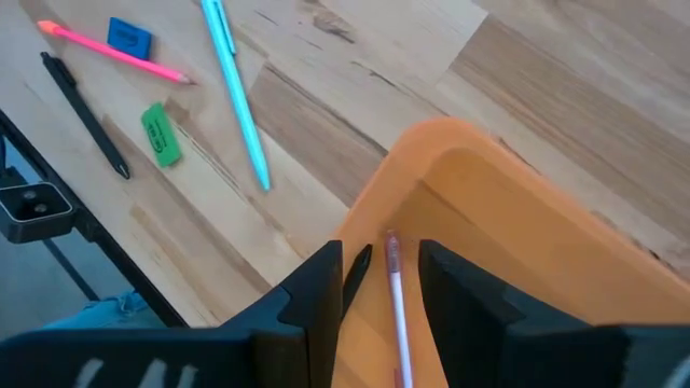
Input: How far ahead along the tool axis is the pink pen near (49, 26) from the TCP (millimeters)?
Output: 238 millimeters.
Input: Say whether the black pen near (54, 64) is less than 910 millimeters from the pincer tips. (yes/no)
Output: Yes.
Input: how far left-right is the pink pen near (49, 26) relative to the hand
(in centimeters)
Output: 27.6 centimeters left to line up with the pink pen near (49, 26).
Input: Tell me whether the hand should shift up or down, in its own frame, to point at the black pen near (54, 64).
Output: In the end effector's frame, the vertical direction toward the black pen near (54, 64) is up.
